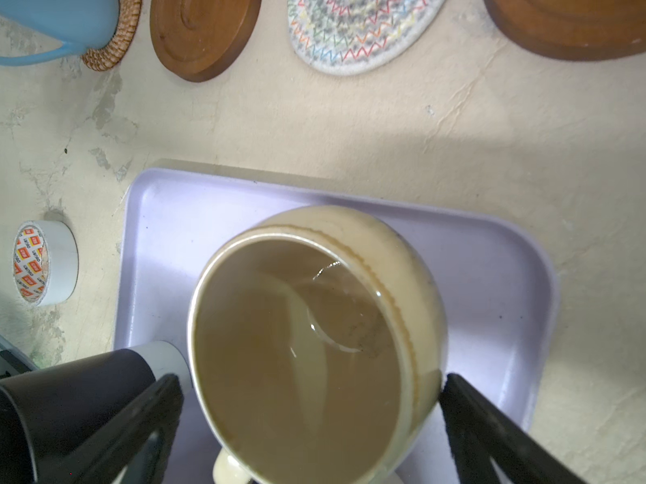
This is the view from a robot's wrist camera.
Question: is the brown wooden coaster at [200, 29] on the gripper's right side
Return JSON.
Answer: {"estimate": false}

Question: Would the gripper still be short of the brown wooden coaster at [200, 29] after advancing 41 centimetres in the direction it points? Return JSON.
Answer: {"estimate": false}

